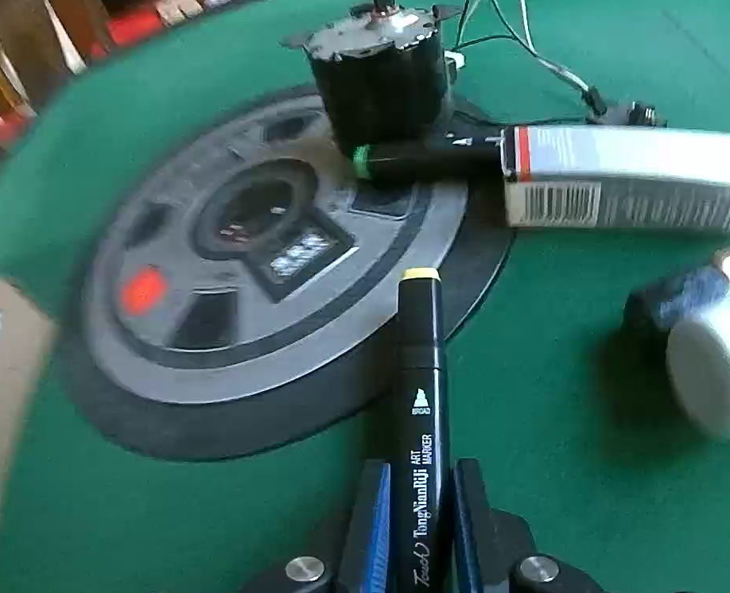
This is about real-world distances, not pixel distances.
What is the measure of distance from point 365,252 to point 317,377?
57mm

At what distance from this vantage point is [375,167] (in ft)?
0.700

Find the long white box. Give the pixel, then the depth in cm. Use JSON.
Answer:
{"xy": [632, 176], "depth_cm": 15.3}

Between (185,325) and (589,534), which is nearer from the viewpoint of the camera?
(589,534)

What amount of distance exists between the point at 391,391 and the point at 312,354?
3.4 cm

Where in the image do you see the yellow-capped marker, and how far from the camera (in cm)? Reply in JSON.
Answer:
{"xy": [418, 506], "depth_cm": 10.6}

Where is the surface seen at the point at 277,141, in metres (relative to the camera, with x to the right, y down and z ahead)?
(-0.051, -0.090, 0.272)

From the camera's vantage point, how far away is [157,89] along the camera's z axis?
40.6 cm

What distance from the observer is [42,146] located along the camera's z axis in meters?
0.442

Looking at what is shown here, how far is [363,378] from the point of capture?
16.5cm

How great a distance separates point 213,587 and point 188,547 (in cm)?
1.7

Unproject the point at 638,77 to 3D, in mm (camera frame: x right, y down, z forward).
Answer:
(157, -137, 239)

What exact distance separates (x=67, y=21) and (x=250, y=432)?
253.7 cm

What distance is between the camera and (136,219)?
0.881 ft

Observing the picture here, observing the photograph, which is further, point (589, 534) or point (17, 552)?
point (17, 552)

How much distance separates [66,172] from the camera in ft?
1.188

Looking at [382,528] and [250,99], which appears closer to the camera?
[382,528]

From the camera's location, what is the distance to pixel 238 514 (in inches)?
5.81

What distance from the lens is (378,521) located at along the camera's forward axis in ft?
0.297
